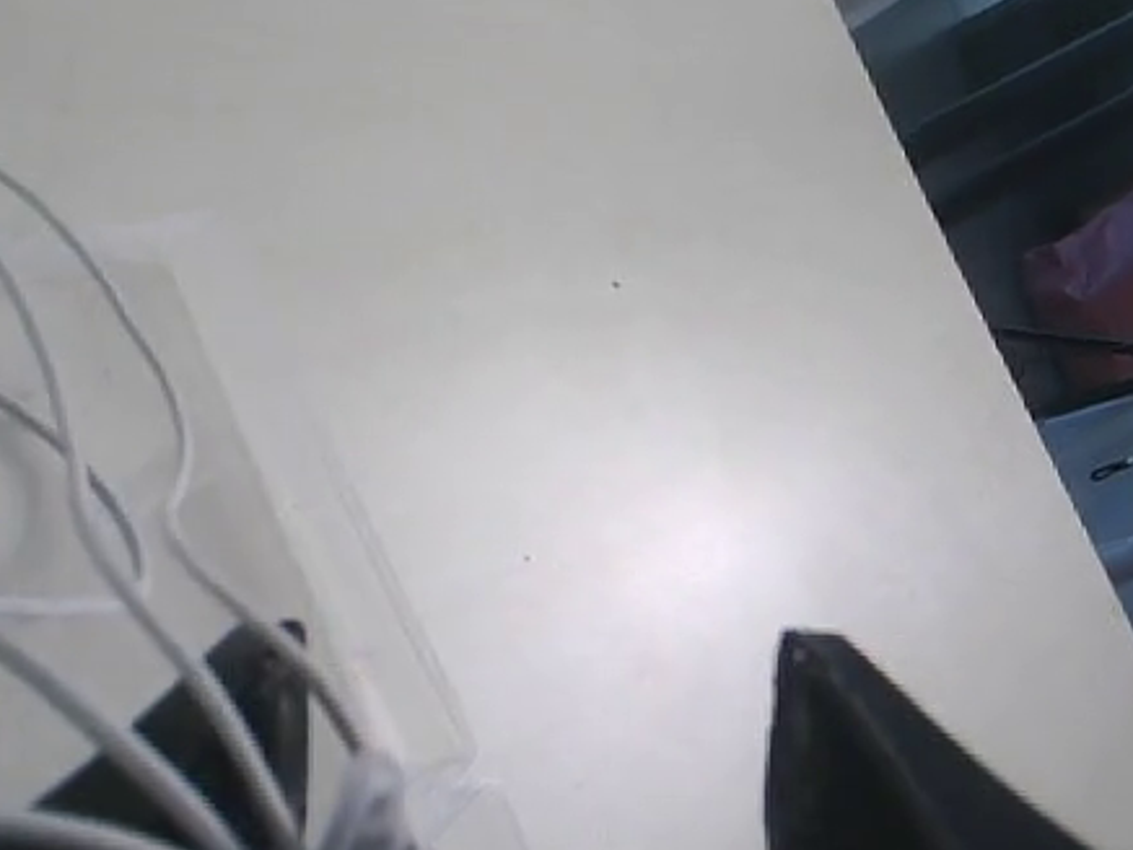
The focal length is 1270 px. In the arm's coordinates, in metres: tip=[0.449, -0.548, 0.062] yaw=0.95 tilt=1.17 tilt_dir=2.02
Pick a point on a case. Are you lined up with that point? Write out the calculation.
Case: pixel (325, 568)
Where the gripper would land, going straight down: (109, 844)
Gap right in the image ≈ 0.029 m
Gap up in the image ≈ 0.048 m
Image right, in the arm's axes = (cos(yaw), sin(yaw)) = (cos(0.95), sin(0.95)) = (0.582, 0.813)
Image up, in the arm's axes = (-sin(yaw), cos(yaw)) = (-0.813, 0.582)
Move = gap right × image right + gap up × image up = 0.029 × (0.582, 0.813) + 0.048 × (-0.813, 0.582) = (-0.022, 0.052) m
Target = tip + move = (0.449, -0.548) + (-0.022, 0.052) = (0.427, -0.496) m
Distance to move = √((-0.022)² + 0.052²) = 0.056 m
Lined up (within 0.02 m)? 0.056 ≥ 0.02, so no
